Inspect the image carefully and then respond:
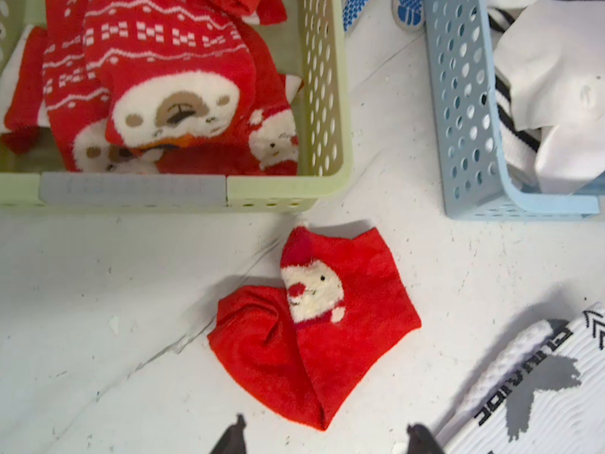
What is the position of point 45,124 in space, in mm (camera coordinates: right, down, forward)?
(-144, -54, 230)

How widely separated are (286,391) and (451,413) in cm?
12.3

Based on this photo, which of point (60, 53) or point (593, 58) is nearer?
point (60, 53)

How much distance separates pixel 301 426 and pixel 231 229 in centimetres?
12.9

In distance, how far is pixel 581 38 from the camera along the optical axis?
263mm

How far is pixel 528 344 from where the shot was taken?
0.881 feet

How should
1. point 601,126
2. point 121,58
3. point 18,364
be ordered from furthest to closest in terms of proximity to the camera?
point 601,126 → point 18,364 → point 121,58

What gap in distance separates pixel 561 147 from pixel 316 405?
0.237 m

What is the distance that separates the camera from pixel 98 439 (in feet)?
0.761

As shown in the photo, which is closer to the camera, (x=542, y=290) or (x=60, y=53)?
(x=60, y=53)

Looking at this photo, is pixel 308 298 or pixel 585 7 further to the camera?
pixel 585 7

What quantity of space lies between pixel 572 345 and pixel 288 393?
0.668ft

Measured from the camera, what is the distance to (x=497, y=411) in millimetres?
251

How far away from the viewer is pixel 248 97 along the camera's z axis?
22.0cm

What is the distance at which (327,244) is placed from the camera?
0.850 feet

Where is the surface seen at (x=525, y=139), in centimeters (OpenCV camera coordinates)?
(17.2, -6.3, 28.5)

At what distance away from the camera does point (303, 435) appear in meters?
0.247

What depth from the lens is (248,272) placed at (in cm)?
26.4

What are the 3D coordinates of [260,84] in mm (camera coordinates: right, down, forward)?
(-26, -86, 251)

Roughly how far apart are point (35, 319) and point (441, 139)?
0.297 m

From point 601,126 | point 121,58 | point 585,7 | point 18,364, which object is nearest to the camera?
point 121,58

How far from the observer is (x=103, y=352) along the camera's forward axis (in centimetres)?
24.2

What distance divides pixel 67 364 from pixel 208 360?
0.079 m
